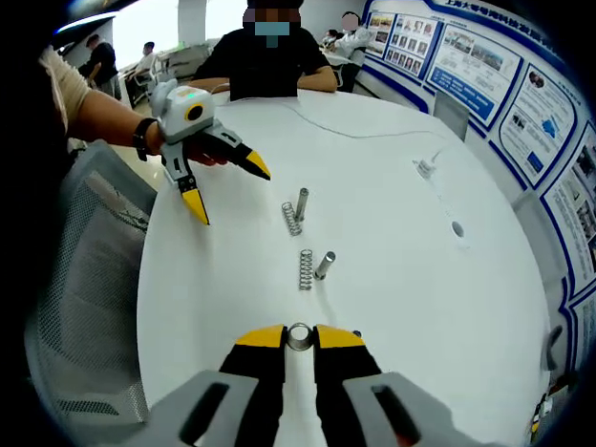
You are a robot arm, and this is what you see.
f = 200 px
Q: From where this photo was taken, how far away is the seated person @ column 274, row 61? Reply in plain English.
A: Looks like 0.564m.
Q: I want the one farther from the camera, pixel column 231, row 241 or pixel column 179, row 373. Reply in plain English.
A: Pixel column 231, row 241 is further away.
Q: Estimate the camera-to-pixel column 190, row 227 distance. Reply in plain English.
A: Estimated at 0.269m.
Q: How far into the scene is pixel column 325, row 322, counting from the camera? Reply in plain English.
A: Its depth is about 0.218m.
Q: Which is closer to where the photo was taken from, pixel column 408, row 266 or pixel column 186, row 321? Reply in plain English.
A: It's pixel column 186, row 321.
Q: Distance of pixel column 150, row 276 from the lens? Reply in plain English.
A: Maybe 0.218m.
